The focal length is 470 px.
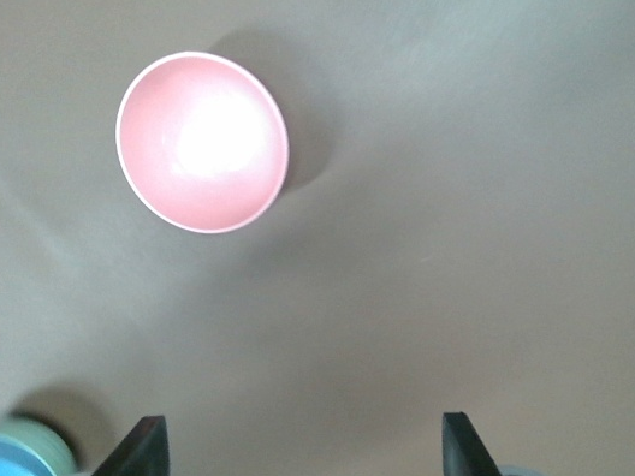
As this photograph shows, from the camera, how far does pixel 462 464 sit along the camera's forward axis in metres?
0.120

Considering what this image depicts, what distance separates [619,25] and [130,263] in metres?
0.469

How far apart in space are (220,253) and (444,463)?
1.102 feet

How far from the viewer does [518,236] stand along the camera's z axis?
0.401 metres

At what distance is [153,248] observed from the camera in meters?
0.455

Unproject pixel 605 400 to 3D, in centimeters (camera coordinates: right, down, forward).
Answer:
(28.3, 16.0, 43.7)

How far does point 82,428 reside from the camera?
53.6cm

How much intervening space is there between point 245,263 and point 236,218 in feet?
0.200

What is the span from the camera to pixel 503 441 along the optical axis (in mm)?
466

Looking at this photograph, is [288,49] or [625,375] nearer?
[288,49]

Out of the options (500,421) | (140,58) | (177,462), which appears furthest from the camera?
(177,462)

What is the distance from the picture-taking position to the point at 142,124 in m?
0.385

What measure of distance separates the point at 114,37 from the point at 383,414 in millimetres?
431

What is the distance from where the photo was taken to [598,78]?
1.171 ft

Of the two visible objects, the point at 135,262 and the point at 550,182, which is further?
the point at 135,262

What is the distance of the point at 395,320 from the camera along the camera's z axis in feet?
1.449

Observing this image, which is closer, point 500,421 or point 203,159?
point 203,159

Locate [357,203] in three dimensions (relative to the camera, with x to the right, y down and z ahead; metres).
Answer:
(0.036, -0.030, 0.413)

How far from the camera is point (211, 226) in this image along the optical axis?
0.399 meters

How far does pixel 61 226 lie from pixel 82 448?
0.273 meters

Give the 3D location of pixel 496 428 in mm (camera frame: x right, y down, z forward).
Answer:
(183, 195, 462)

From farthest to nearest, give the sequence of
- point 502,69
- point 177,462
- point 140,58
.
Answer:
1. point 177,462
2. point 140,58
3. point 502,69

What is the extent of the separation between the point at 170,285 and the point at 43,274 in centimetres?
13.3
